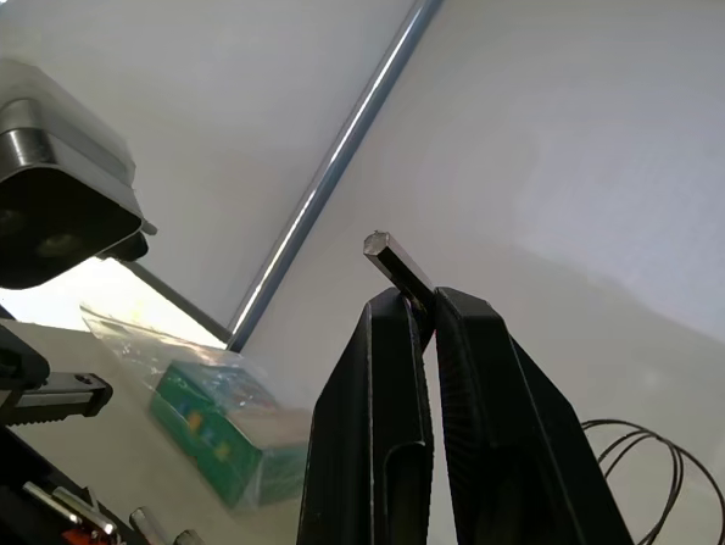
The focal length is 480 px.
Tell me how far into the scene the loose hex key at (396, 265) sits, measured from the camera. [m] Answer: 0.094 meters
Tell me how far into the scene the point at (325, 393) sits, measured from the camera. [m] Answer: 0.074 meters
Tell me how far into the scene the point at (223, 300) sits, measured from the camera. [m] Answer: 0.906 meters
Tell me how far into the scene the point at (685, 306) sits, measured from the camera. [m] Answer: 0.609 meters
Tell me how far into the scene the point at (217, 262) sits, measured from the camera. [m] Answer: 0.918 meters
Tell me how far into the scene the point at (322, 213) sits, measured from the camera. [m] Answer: 0.888 meters
